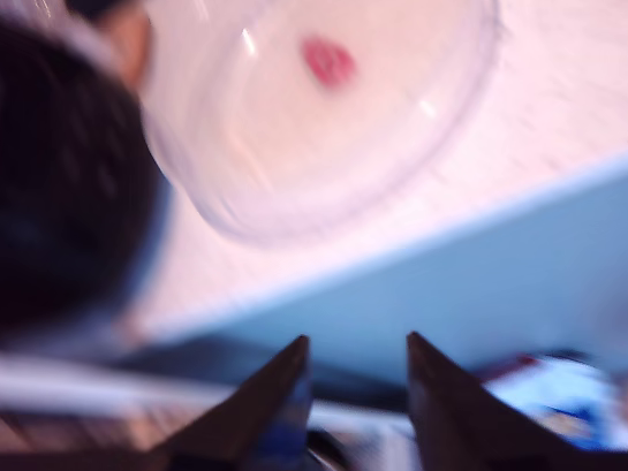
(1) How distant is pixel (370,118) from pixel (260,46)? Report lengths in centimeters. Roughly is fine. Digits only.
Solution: 17
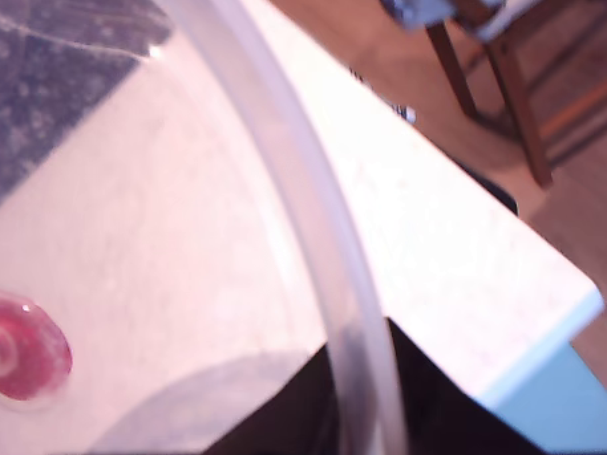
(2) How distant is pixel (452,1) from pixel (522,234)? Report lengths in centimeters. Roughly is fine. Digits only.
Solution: 74
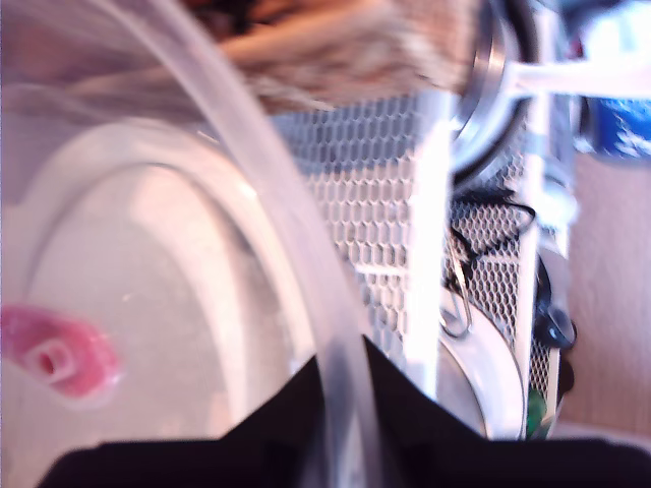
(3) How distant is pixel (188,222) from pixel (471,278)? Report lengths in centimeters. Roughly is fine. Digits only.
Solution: 48
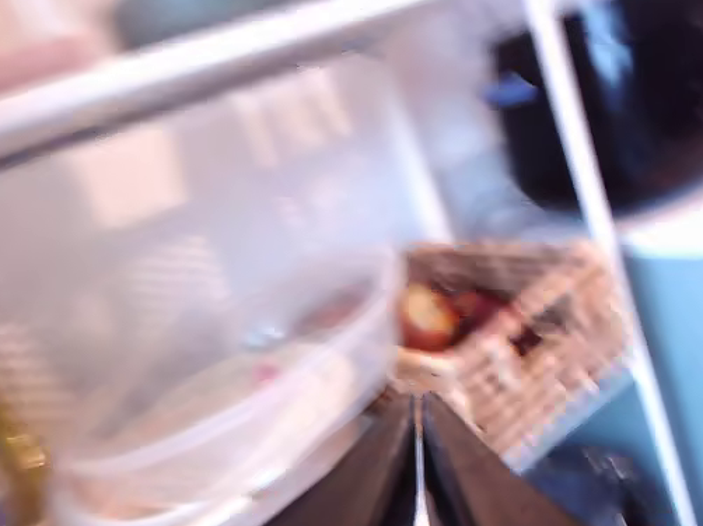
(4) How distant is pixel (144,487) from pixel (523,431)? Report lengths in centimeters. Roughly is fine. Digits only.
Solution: 28
